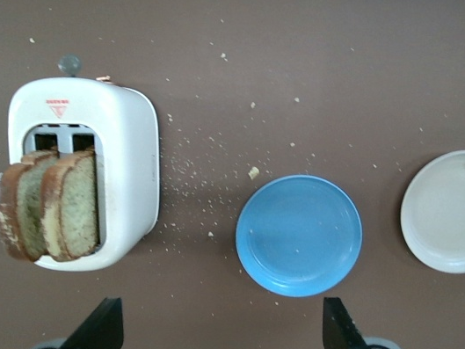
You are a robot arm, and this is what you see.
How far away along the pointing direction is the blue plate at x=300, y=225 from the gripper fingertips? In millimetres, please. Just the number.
380

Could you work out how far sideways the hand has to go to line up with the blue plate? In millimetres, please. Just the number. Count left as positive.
-97

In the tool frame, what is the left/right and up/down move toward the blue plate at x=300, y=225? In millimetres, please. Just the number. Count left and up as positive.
[-97, -50]

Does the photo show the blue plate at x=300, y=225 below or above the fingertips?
above

